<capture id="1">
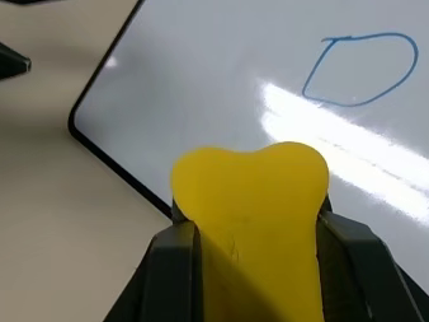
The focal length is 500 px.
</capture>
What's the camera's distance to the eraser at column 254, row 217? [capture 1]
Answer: 9.7 cm
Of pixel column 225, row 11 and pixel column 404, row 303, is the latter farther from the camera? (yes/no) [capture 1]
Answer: no
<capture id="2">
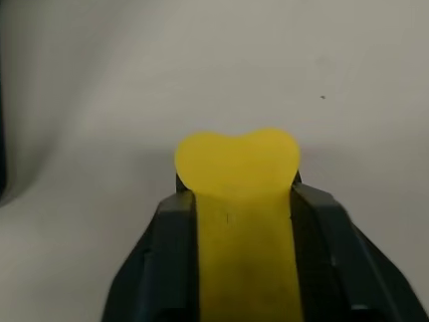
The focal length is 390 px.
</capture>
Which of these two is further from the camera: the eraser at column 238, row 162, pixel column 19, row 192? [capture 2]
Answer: pixel column 19, row 192
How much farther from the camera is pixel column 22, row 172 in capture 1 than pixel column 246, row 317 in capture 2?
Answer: 19.2 cm
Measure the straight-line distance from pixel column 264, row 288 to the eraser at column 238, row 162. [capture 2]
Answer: 3.1 cm
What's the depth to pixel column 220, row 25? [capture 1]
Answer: 25.7 cm
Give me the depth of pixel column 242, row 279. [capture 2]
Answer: 8.7 cm
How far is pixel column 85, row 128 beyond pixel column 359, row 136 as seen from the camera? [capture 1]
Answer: 7.9 cm
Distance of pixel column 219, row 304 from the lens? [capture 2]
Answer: 8.4 cm
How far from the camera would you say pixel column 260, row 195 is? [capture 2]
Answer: 9.5 cm
